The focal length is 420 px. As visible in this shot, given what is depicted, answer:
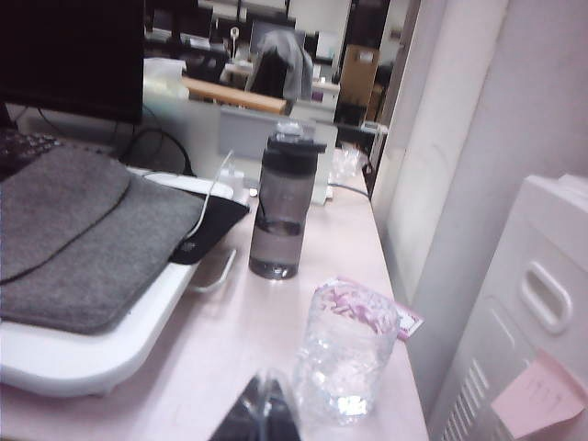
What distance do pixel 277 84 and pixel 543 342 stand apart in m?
3.001

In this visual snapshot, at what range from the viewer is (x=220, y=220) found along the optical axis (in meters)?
0.558

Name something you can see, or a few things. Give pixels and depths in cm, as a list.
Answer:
- plastic mug (346,351): 32.2 cm

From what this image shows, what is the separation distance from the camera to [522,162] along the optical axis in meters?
0.485

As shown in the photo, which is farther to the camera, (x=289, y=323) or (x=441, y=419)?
(x=441, y=419)

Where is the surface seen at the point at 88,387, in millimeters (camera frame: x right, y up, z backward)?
(-150, -117, -295)

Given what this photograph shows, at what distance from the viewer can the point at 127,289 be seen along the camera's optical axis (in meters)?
0.367

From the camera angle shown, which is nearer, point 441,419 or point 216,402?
point 216,402

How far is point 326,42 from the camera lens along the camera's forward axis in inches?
195.15

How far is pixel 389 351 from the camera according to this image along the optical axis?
1.121 ft

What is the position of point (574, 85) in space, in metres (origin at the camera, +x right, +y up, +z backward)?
(0.290, 0.145, -0.445)

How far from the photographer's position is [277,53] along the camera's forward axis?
3015mm

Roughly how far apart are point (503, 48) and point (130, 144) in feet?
1.953

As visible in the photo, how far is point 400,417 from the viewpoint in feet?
1.241

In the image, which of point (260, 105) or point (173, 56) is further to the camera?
point (173, 56)

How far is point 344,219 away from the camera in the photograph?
810mm

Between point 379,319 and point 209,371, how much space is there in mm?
167

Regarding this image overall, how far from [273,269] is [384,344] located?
254mm
